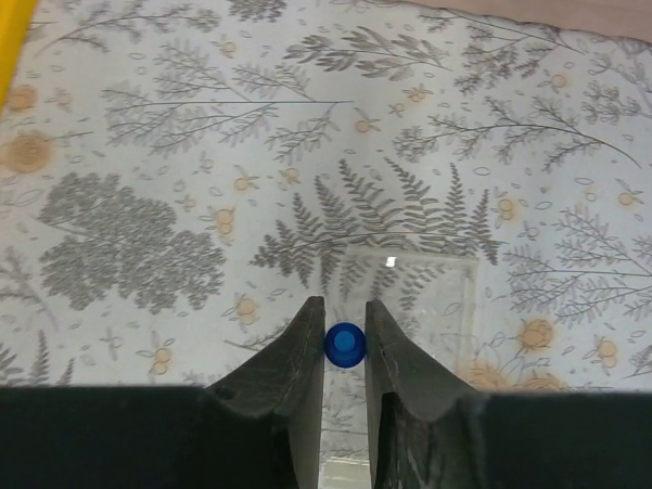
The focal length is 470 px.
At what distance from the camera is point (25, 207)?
319mm

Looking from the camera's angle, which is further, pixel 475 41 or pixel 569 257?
pixel 475 41

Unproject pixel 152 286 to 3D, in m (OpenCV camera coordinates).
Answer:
(-0.111, 0.027, 0.306)

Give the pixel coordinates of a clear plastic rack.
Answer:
(432, 297)

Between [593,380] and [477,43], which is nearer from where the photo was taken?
[593,380]

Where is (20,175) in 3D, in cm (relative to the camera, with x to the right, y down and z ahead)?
(-20.4, -4.6, 32.2)

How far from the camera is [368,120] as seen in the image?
312mm

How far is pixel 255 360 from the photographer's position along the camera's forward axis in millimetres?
94

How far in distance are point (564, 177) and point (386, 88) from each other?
0.429 feet

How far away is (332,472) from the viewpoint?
28.3 centimetres

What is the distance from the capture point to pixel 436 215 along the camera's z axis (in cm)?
30.0

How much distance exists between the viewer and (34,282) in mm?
311

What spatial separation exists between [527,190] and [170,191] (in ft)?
0.77

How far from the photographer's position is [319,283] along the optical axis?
299 millimetres

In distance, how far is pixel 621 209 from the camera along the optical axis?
0.961ft

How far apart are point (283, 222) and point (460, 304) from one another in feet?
0.41

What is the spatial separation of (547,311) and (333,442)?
0.16m
